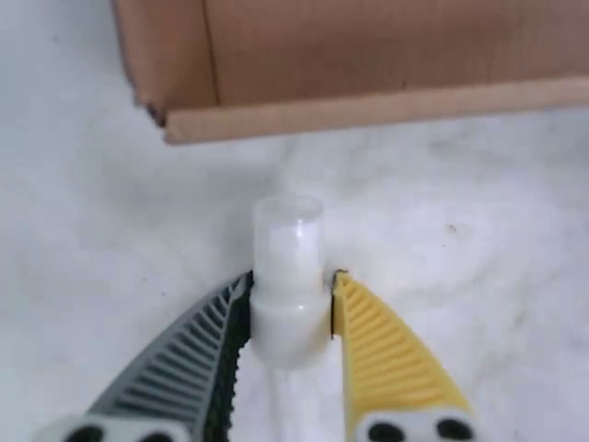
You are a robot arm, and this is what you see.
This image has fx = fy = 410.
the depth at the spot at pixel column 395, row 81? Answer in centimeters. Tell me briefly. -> 12.1 cm.
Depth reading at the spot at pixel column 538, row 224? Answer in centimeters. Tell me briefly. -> Looks like 13.3 cm.
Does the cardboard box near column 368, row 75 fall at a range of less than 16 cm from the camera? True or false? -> true
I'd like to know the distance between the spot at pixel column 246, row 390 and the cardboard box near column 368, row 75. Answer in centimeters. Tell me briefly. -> Straight line: 10.8 cm.
